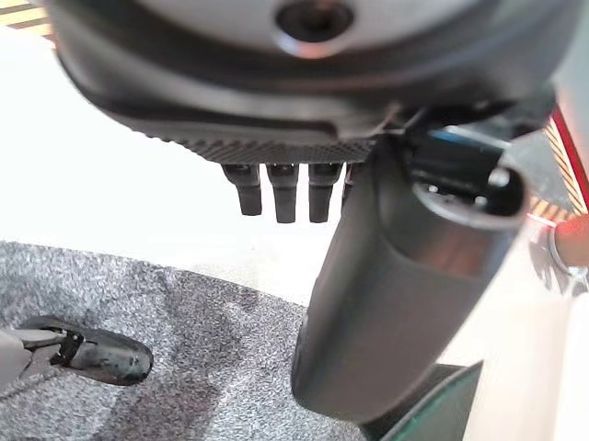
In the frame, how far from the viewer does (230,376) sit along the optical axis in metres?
0.495

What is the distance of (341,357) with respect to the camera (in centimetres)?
7.3

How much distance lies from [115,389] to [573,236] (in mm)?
1318

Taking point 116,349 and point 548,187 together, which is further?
point 548,187

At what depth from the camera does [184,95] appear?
4.8 centimetres

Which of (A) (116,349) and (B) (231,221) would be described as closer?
(A) (116,349)

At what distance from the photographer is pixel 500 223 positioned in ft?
0.159

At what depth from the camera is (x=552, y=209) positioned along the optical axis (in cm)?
101.6

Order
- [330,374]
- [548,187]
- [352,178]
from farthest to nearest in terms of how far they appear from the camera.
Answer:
[548,187], [352,178], [330,374]

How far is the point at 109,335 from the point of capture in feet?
1.436

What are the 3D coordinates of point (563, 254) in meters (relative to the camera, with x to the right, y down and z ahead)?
(0.887, 0.081, 0.954)

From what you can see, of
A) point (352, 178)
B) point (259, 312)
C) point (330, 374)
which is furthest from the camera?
point (259, 312)

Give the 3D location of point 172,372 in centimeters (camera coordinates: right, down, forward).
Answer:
(-22.7, 23.7, 46.7)

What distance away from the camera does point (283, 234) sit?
597mm

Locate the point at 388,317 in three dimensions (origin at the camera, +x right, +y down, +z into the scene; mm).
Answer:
(18, 19, 61)

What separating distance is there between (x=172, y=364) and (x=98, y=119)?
1.525 ft

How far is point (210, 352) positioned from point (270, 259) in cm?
20.0

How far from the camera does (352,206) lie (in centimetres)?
6.2

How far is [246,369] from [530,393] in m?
0.420

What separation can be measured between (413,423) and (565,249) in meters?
1.085

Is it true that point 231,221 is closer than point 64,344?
No

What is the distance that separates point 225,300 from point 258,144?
0.500 metres

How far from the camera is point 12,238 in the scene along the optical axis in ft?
1.414
